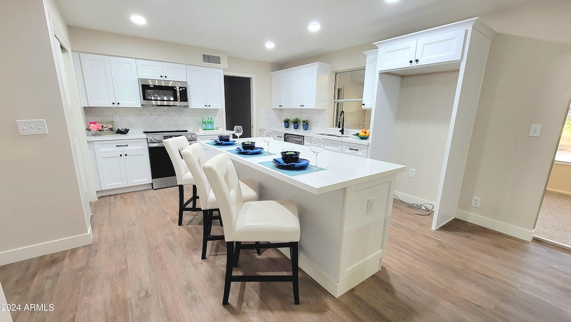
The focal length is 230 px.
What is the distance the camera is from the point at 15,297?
166 cm

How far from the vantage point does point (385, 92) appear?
3205 millimetres

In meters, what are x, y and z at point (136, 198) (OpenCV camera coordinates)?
(-2.28, 0.58, 3.50)

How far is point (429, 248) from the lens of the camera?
231cm

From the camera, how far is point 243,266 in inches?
79.0

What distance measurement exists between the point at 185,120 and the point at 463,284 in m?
4.73

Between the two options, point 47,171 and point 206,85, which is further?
point 206,85

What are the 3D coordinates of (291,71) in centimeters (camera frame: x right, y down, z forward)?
(14, -191, 491)

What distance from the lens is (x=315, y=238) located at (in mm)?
1775

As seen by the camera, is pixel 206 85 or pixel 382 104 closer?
pixel 382 104

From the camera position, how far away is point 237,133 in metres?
2.71

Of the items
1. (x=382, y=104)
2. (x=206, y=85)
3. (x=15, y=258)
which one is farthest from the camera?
(x=206, y=85)

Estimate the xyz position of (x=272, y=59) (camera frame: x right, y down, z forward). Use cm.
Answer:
(-30, -230, 523)

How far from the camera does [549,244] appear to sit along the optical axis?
7.91 feet

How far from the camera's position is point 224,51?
452 centimetres

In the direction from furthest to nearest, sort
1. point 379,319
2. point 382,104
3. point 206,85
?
1. point 206,85
2. point 382,104
3. point 379,319

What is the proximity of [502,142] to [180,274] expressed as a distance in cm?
356

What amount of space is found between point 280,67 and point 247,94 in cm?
108

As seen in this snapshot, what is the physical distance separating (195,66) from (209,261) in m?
3.61

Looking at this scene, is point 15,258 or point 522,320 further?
point 15,258

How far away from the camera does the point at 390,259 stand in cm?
213

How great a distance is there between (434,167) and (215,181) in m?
3.05

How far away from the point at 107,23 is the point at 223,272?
11.9 ft
